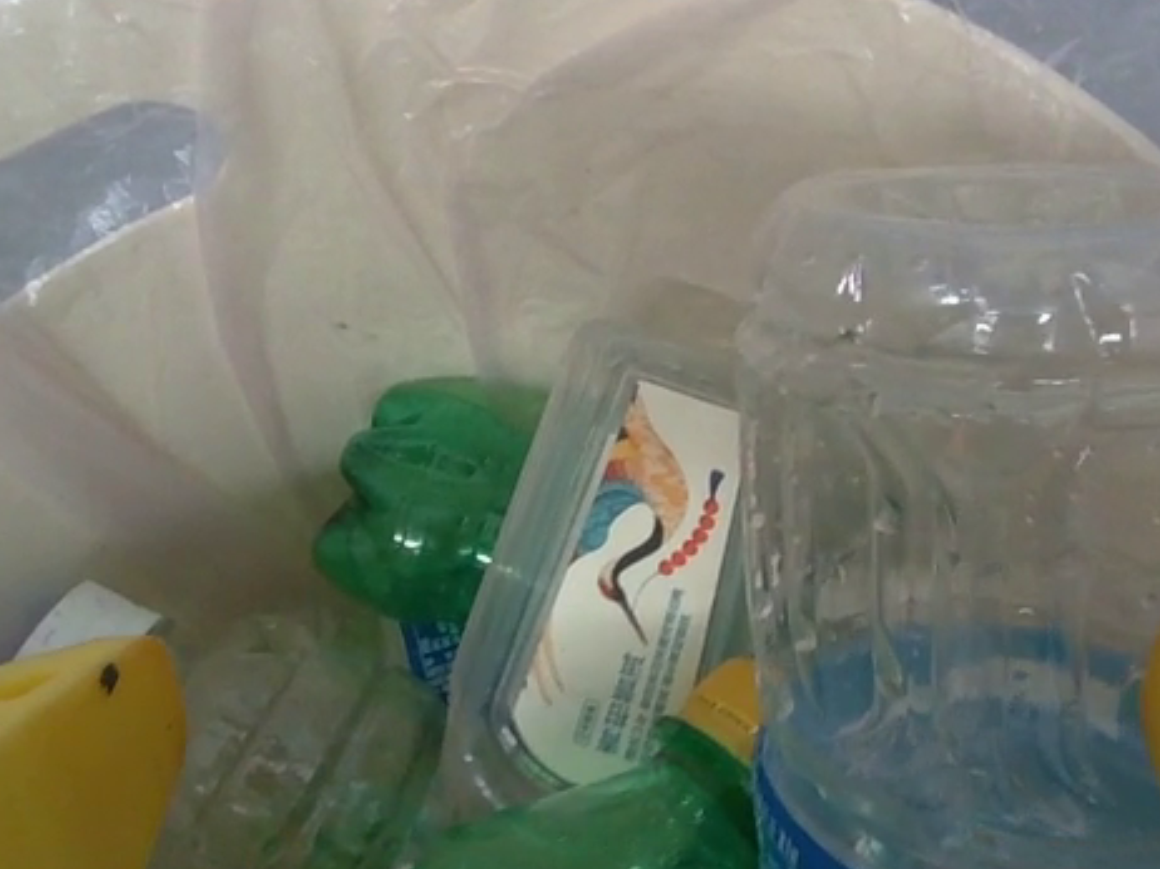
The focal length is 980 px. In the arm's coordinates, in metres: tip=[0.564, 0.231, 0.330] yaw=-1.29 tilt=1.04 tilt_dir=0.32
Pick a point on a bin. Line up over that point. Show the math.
Bin: pixel (347, 179)
Where the gripper would land: (696, 794)
Gap right in the image ≈ -0.070 m
Gap up in the image ≈ 0.120 m
Image right, in the arm's axes = (cos(yaw), sin(yaw)) = (cos(-1.29), sin(-1.29)) = (0.277, -0.961)
Image up, in the arm's axes = (-sin(yaw), cos(yaw)) = (0.961, 0.277)
Move = gap right × image right + gap up × image up = -0.070 × (0.277, -0.961) + 0.120 × (0.961, 0.277) = (0.096, 0.101) m
Target = tip + move = (0.564, 0.231) + (0.096, 0.101) = (0.660, 0.332) m
Length of the move = √(0.096² + 0.101²) = 0.139 m
Lined up before the move (within 0.02 m)? 0.139 ≥ 0.02, so no
